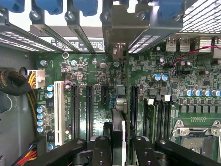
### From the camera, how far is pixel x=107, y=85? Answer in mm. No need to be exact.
187 mm

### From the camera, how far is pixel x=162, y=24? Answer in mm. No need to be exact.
78 mm

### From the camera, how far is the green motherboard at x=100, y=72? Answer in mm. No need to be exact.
189 mm

